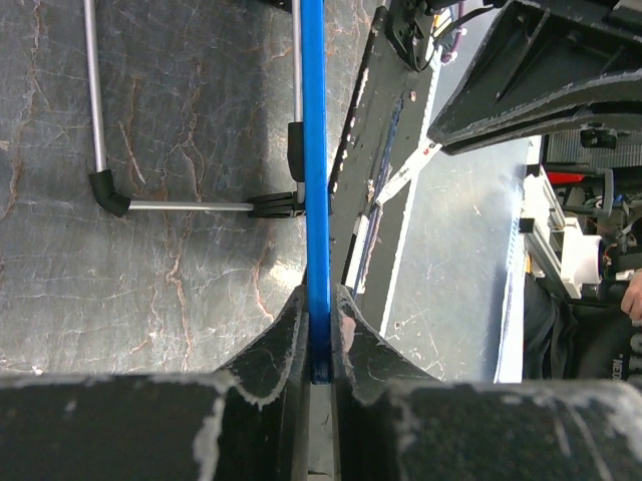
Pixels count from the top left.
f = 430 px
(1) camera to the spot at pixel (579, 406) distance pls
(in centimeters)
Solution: 3.5 cm
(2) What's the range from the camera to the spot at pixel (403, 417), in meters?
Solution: 0.034 m
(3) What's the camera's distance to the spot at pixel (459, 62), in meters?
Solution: 0.581 m
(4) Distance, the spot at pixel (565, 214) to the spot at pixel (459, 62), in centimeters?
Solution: 59.1 cm
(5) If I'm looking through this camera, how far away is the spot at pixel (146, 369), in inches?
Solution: 9.6 in
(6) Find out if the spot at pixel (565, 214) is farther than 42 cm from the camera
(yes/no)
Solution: Yes
